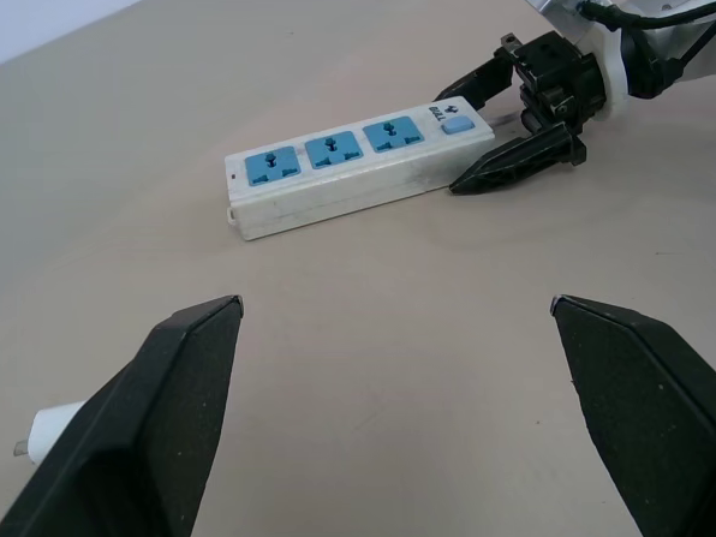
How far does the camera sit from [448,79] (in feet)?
1.337

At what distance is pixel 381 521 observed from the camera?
18.7cm

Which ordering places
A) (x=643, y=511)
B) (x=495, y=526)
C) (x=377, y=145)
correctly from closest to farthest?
(x=643, y=511), (x=495, y=526), (x=377, y=145)

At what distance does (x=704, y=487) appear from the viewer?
0.060 m

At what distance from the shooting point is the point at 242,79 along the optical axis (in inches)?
17.64

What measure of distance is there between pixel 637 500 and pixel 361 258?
0.219 meters

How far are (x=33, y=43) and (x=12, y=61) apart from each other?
0.032 metres

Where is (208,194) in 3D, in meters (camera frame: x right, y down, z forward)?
(-0.107, -0.053, 0.339)

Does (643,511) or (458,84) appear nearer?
(643,511)

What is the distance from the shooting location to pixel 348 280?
27.4 cm

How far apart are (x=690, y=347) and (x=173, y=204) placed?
0.325m

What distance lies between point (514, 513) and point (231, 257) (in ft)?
0.681

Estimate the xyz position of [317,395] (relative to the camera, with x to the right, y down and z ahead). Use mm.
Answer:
(-19, 61, 226)

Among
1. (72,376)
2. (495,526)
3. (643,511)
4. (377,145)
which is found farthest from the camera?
(377,145)

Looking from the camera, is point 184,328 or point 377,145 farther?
point 377,145

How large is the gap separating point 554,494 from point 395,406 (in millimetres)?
74

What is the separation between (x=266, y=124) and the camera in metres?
0.390

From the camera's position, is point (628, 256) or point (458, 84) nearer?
point (628, 256)

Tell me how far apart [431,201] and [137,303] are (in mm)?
194

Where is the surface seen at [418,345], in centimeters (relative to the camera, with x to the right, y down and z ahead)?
(3.1, 3.9, 24.2)

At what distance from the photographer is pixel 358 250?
290mm

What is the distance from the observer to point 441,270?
273 mm

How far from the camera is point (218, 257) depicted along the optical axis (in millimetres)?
297
